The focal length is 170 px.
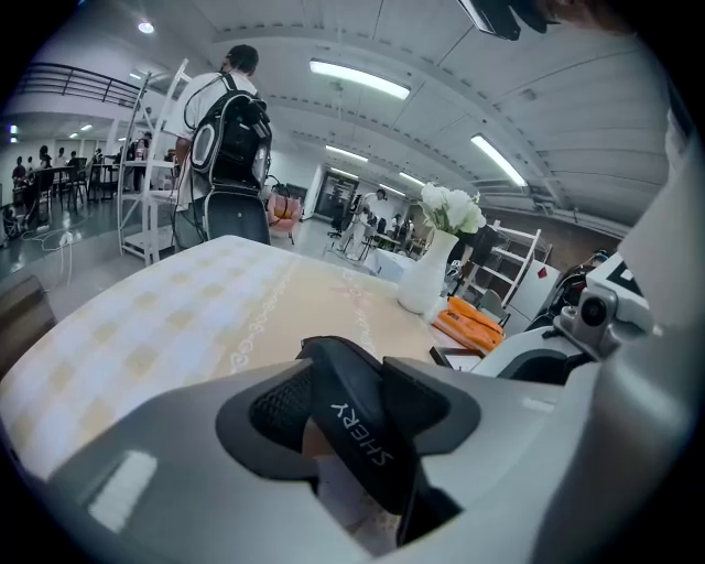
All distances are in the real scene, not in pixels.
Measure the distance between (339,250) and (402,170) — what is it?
3051mm

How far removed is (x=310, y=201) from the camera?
487.8 centimetres

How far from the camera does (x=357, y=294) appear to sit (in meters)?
0.381

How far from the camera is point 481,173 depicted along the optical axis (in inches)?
101.05

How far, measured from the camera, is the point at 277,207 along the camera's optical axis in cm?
300.4

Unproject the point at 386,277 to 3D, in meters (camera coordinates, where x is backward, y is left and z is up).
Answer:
(-1.727, -0.406, 0.004)

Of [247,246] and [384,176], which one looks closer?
[247,246]

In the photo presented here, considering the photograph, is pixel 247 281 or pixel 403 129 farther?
pixel 403 129

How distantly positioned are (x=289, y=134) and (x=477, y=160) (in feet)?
16.029

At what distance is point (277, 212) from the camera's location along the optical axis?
299.9 centimetres

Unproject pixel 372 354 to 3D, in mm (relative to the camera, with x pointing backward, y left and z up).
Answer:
(-225, -36, -111)

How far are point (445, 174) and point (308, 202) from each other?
12.839 ft

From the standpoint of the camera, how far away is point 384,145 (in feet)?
10.621

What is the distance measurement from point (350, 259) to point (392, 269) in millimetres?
1988

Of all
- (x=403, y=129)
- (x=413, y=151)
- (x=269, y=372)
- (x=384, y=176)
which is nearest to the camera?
(x=269, y=372)

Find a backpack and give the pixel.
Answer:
(225, 131)

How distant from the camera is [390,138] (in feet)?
8.730

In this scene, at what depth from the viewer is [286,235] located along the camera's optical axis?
11.863 ft
